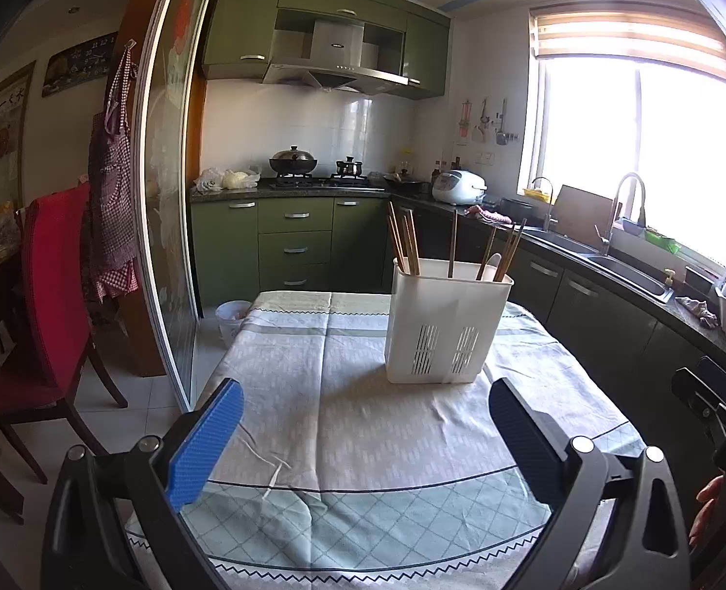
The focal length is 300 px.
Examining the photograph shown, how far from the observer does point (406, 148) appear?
2363mm

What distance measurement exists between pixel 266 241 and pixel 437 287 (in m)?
1.58

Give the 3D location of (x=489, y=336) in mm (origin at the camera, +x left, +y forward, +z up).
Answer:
(-163, 359, -53)

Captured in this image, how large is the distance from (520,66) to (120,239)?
2.34 m

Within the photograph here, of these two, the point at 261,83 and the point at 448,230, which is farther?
the point at 261,83

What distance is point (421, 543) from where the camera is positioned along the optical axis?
0.19 m

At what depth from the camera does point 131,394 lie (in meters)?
1.07

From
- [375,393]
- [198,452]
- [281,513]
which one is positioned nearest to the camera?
[198,452]

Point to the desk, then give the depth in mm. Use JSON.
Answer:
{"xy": [319, 418], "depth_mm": 323}

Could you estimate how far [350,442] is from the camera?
29.5 cm

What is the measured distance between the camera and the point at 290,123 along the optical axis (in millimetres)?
1922

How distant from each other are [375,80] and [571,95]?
1.29 metres

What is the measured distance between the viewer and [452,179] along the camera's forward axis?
161.3cm

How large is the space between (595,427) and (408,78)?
224.3 centimetres

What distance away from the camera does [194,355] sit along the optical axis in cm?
138.5

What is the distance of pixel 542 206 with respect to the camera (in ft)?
4.73

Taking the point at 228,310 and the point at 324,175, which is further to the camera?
the point at 324,175

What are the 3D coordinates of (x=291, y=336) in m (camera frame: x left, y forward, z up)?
(0.115, 0.471, -0.066)

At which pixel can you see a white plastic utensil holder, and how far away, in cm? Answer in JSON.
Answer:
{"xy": [441, 331], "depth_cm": 34.9}

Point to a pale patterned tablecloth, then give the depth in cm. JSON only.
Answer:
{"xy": [368, 515], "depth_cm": 21.6}
